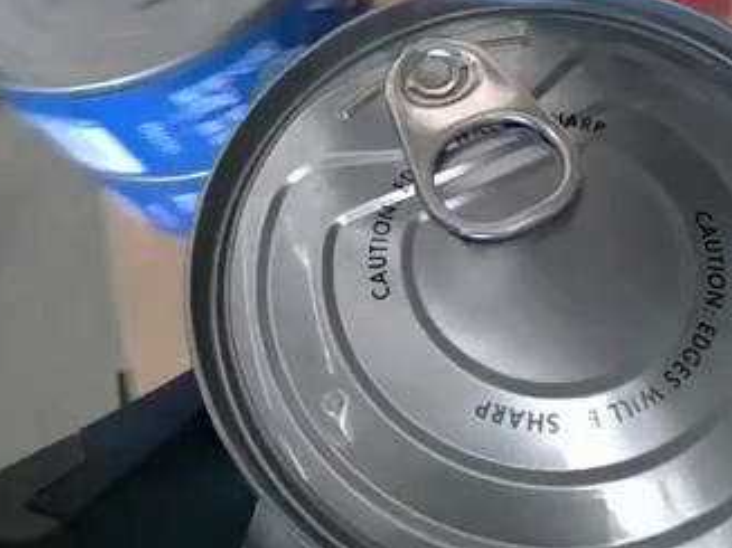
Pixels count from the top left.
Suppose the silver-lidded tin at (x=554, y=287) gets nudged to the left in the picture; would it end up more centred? Yes.
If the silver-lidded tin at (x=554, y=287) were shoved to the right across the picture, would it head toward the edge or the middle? The edge.
